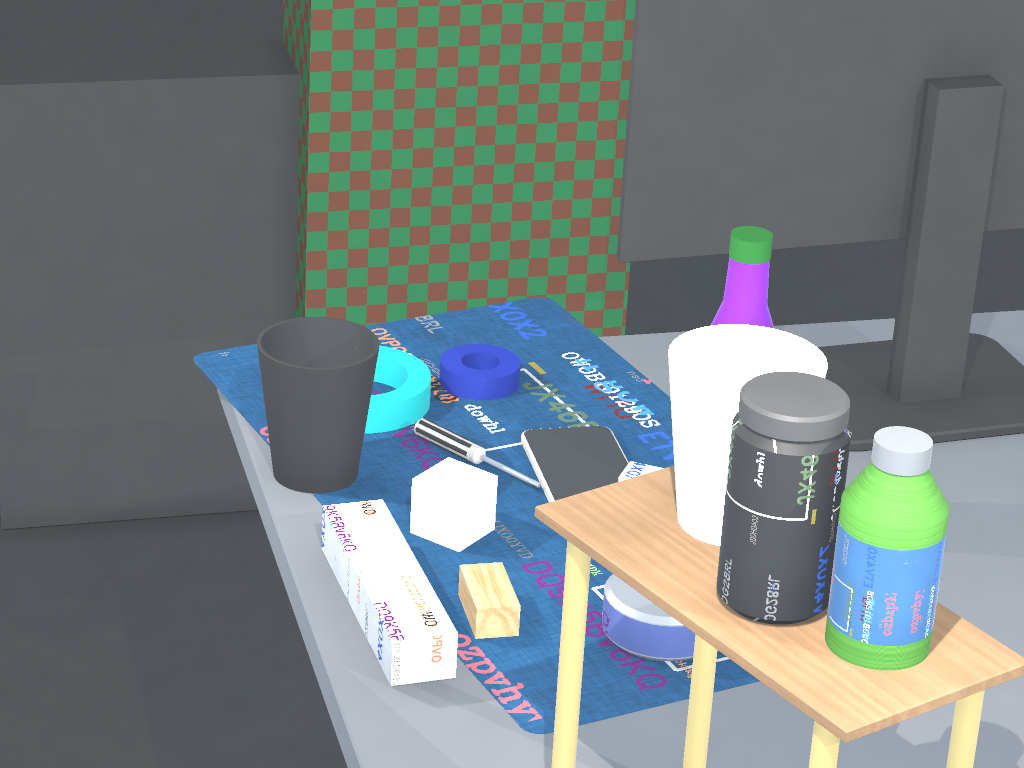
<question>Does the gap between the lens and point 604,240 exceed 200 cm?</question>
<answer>Yes.</answer>
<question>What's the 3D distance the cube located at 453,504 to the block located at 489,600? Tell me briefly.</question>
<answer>Roughly 11 cm in a straight line.</answer>
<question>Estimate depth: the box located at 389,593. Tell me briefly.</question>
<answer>Approximately 184 cm.</answer>
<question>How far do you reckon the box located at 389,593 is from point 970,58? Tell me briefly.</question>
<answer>roughly 65 cm</answer>
